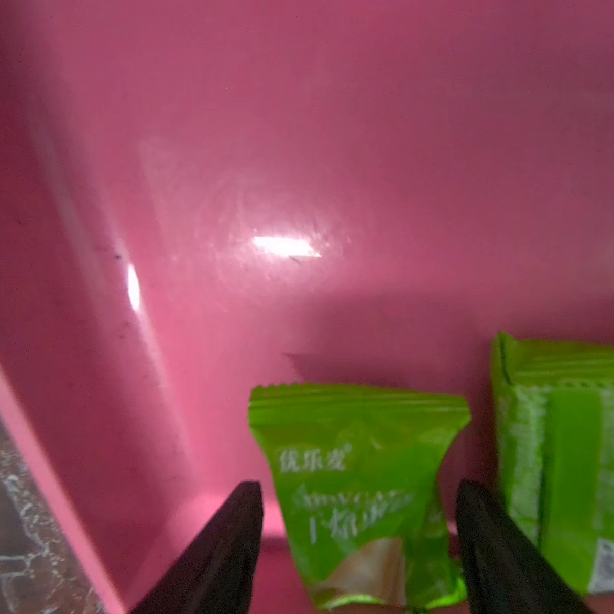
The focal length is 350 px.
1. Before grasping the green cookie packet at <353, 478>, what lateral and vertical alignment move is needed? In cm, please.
left: 0.2 / up: 1.8
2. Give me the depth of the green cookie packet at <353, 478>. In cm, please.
8.0
